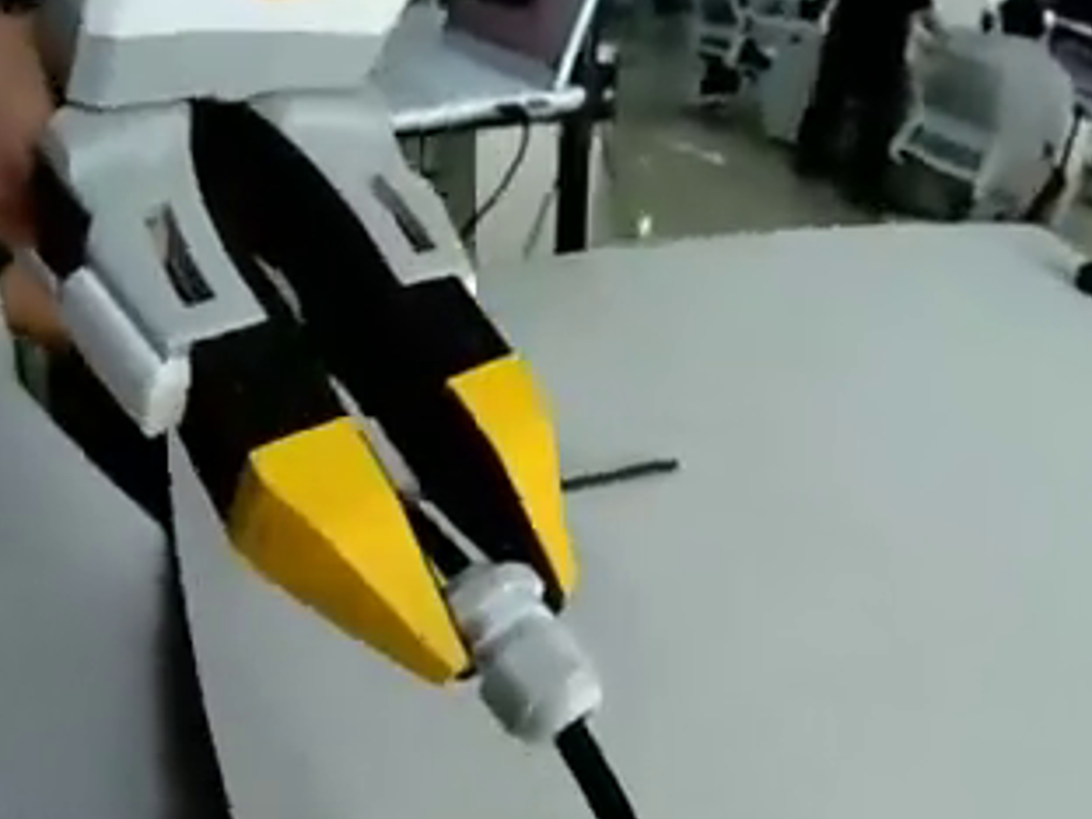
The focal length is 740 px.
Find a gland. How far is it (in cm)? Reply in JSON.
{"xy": [523, 670], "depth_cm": 11.9}
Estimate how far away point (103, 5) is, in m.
0.08
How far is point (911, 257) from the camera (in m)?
0.75
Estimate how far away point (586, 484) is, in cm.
40.6
